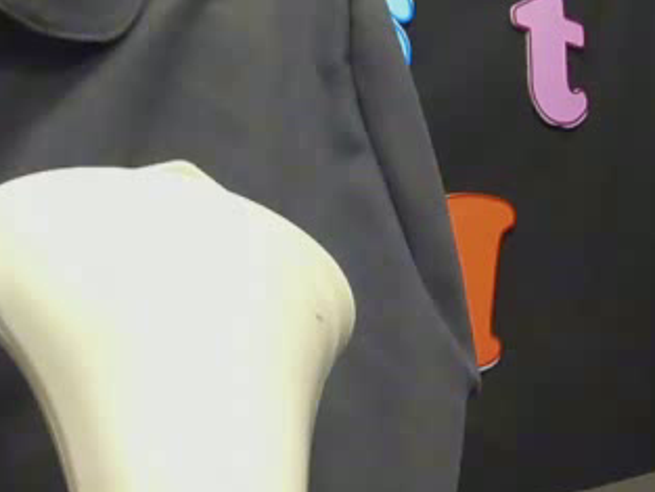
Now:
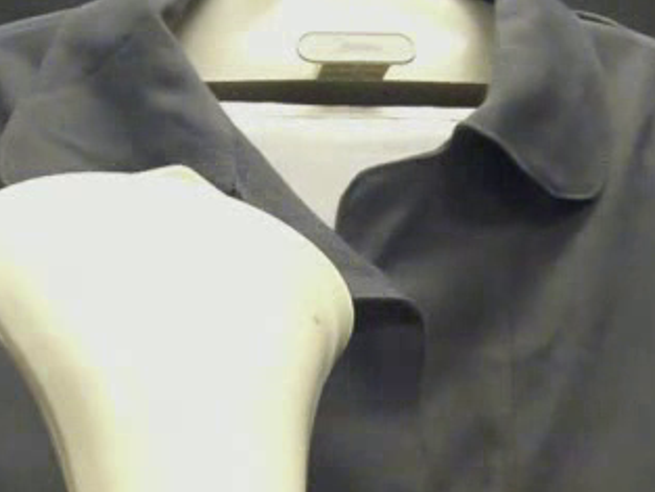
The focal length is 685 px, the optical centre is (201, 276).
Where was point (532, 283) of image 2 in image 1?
[18, 133]
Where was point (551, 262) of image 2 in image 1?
[46, 110]
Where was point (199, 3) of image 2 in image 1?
out of view
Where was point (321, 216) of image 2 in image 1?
out of view
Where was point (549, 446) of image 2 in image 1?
hidden
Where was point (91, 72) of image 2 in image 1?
out of view
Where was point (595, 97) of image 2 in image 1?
out of view
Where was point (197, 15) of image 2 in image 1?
out of view
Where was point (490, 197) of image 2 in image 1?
out of view
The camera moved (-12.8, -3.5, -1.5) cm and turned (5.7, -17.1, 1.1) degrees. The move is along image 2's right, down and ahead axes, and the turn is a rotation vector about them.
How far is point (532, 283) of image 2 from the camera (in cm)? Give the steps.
Match in image 1: (18, 133)
Lens distortion: too large to triangulate
Estimated depth: about 25.3 cm
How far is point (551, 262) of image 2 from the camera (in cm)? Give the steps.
Match in image 1: (46, 110)
Lens distortion: too large to triangulate
Estimated depth: about 25.3 cm
